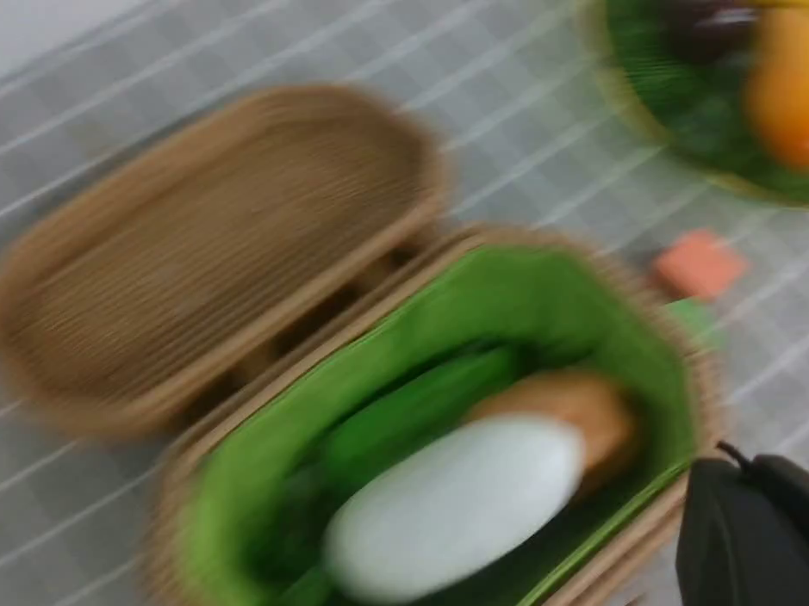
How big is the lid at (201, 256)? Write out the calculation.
Physical span ≈ 25.1 cm
Edge pixels: (11, 384), (407, 120)
Span in the image = √((407 − 11)² + (384 − 120)²) = 476 px
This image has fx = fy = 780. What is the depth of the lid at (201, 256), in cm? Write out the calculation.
Depth = focal length × physical span ÷ span in the image = 780 × 25.1 ÷ 476 = 41.1 cm
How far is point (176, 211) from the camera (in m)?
0.46
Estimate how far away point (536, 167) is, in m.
0.52
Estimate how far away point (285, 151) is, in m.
0.47
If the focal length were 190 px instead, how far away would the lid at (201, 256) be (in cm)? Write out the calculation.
Depth = focal length × physical span ÷ span in the image = 190 × 25.1 ÷ 476 = 10.0 cm
